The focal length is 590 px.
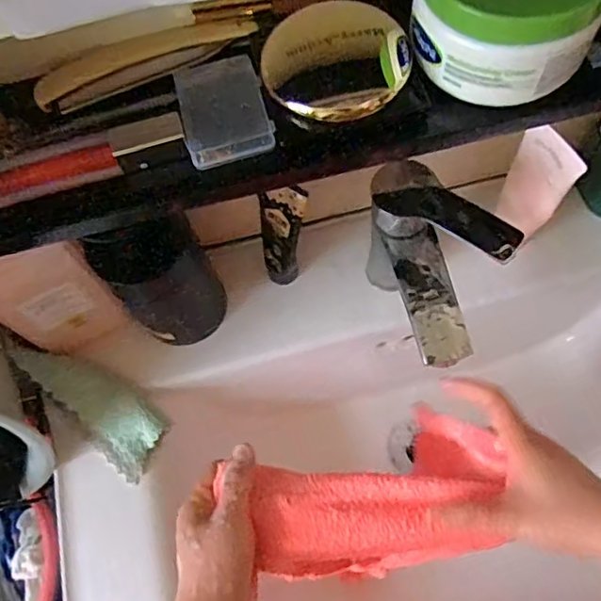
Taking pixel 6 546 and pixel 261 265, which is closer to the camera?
pixel 261 265

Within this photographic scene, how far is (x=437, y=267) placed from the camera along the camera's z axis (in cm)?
47.0

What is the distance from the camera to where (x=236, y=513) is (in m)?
0.413

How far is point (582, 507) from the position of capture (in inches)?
14.64

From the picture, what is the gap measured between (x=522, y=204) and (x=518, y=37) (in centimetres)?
27.2

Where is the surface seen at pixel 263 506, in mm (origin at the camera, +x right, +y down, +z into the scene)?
(-27, 147, 425)

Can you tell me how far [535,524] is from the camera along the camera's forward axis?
381 mm

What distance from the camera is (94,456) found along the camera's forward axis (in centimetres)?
54.4

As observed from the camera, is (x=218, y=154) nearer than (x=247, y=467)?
Yes

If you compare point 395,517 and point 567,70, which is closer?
point 567,70

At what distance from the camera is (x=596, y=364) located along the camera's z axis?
0.575 meters

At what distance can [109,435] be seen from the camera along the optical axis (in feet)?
1.797

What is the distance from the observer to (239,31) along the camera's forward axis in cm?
34.3

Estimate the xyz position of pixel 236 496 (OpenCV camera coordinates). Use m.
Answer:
(-0.045, 0.140, 0.424)

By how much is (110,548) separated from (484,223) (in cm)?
41.0

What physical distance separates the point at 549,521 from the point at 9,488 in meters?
0.468

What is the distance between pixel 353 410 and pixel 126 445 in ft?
0.841

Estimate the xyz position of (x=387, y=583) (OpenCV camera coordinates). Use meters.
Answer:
(0.087, 0.282, 0.592)

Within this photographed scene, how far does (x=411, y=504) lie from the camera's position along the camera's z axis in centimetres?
42.4

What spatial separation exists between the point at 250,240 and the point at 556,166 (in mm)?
271

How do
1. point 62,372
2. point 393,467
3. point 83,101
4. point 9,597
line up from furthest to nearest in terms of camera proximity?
point 9,597
point 393,467
point 62,372
point 83,101

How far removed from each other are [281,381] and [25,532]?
43.8 cm

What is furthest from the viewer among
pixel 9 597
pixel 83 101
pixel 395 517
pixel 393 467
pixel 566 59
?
pixel 9 597
